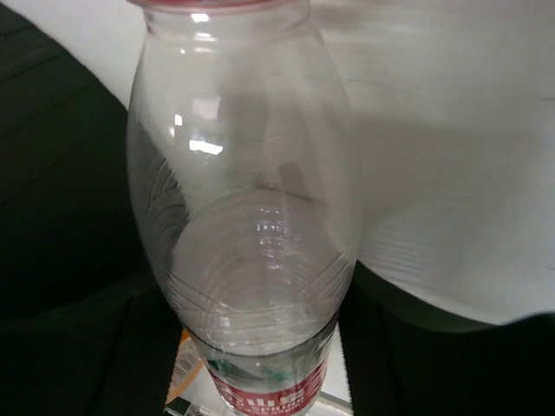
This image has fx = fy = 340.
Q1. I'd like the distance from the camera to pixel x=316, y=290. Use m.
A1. 0.093 metres

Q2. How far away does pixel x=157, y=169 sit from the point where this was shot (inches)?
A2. 4.5 inches

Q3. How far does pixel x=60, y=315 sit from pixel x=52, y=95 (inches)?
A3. 3.3 inches

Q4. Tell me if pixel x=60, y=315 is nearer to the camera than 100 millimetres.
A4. yes

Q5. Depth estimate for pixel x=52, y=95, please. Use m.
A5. 0.119 metres

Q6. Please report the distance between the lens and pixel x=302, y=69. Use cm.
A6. 9.1 centimetres

